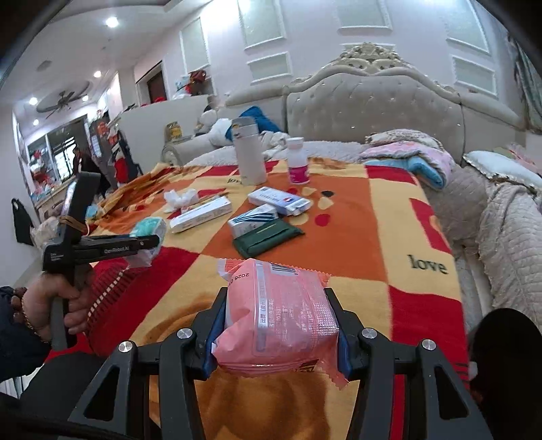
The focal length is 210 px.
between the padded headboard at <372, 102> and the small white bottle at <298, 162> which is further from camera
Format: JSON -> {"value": "padded headboard"}
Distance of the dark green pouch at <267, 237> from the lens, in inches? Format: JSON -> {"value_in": 11.3}
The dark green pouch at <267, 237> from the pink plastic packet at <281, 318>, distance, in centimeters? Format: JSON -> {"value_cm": 20.7}
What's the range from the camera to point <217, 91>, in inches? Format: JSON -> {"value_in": 75.1}
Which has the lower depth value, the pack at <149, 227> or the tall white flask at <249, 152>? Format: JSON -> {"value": "pack"}
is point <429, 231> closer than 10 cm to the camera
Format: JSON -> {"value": false}
